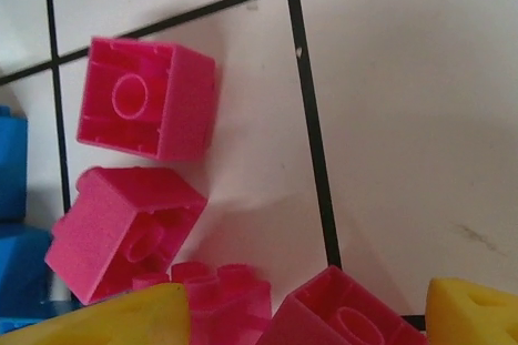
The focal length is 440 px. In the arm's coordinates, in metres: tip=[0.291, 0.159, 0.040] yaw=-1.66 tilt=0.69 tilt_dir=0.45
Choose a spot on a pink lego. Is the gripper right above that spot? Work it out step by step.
Pink lego: at (341, 338)
Going straight down, the gripper lands at: (319, 296)
Error right in the picture: about 0.008 m
Error up in the picture: about -0.006 m
Picture right, in the arm's axes = (cos(yaw), sin(yaw)) = (cos(-1.66), sin(-1.66)) = (-0.089, -0.996)
Picture up, in the arm's axes = (-sin(yaw), cos(yaw)) = (0.996, -0.089)
Move = error right * picture right + error up * picture up = 0.008 * (-0.089, -0.996) + (-0.006) * (0.996, -0.089) = (-0.007, -0.007) m
New position = tip + move = (0.291, 0.159) + (-0.007, -0.007) = (0.284, 0.152) m
Length of the move = sqrt((-0.007)^2 + (-0.007)^2) = 0.010 m
Lined up (within 0.02 m)? 0.010 < 0.02, so yes
